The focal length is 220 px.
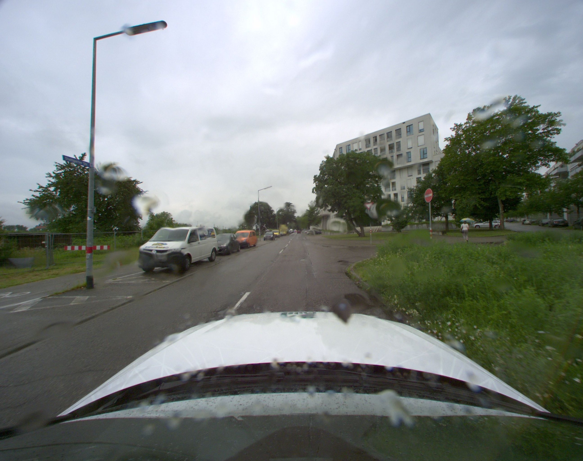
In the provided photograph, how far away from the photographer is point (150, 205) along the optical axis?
3645cm

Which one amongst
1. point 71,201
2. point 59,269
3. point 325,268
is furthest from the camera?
point 71,201

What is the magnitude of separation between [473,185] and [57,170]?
54.4 metres

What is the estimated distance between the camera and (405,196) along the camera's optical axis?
53390 millimetres

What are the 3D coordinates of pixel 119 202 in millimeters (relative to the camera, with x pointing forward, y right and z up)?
(29649, -23964, 3625)

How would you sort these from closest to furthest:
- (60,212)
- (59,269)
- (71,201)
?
(59,269) < (71,201) < (60,212)

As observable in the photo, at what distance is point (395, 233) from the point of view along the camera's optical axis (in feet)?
109

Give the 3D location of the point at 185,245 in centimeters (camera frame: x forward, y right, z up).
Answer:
(965, -487, -70)

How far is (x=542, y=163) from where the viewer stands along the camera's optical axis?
23852 millimetres

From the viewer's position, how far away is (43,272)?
9849 millimetres

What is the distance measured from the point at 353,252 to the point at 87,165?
12.8m

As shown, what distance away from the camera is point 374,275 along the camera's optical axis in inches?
200

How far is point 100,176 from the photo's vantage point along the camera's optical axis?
96.2 ft

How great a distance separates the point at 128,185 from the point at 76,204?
6014 mm

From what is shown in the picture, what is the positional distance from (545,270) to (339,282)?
165 inches

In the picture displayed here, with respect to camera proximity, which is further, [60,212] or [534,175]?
[60,212]

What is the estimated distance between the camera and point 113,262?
44.2 feet

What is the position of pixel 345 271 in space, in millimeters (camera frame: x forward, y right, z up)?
(7982, 1818, -1510)

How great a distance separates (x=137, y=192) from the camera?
3171 centimetres

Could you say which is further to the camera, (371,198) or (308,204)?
(308,204)

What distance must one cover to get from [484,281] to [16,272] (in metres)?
17.1

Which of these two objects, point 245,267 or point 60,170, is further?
point 60,170

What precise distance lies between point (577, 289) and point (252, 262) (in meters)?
10.5
